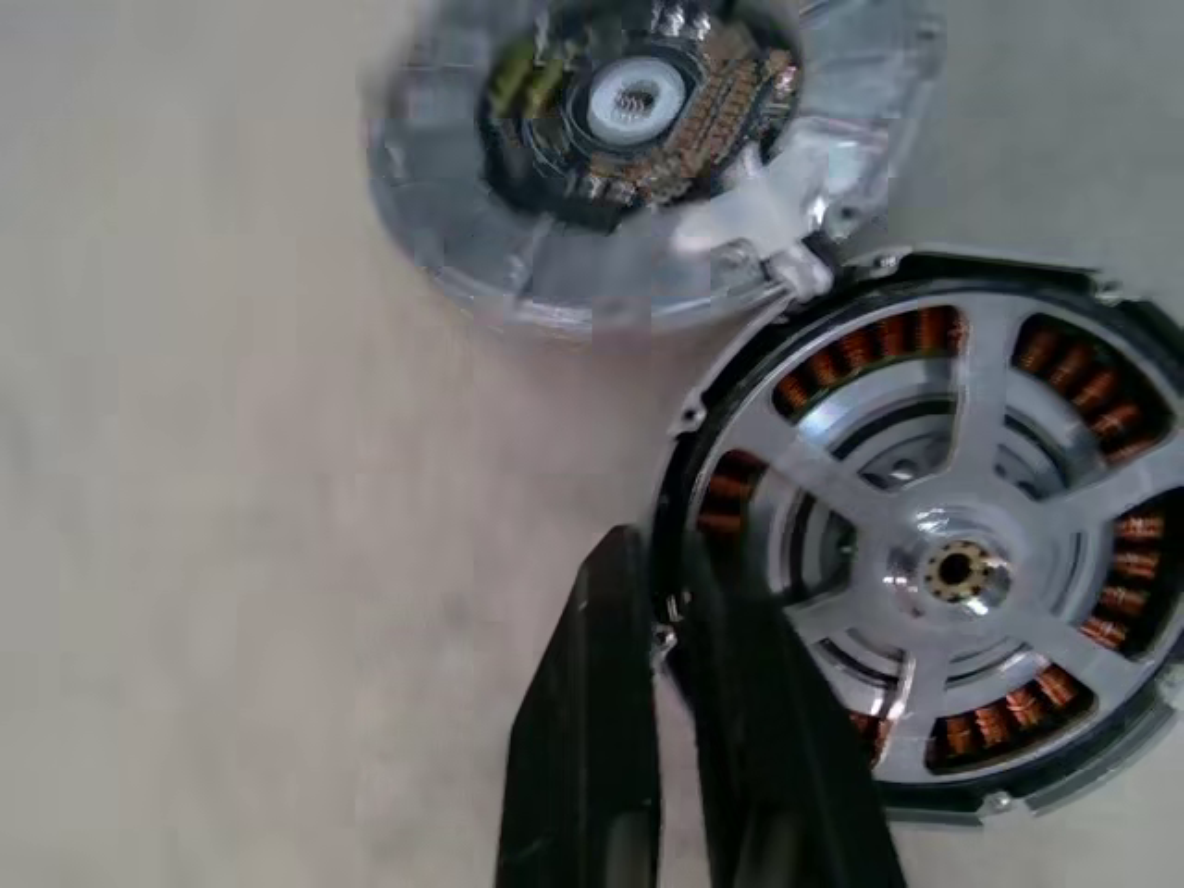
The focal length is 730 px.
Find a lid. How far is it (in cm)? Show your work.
Pixel: (594, 167)
Opposite edges: (372, 169), (896, 169)
Span in the image = 896 - 372 = 524 px
Actual span ≈ 7.8 cm
Depth = focal length * actual span / span in the image = 730 * 7.8 / 524 = 10.9 cm
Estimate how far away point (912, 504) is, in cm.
9.3
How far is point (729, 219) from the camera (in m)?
0.11
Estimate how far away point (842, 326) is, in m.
0.09
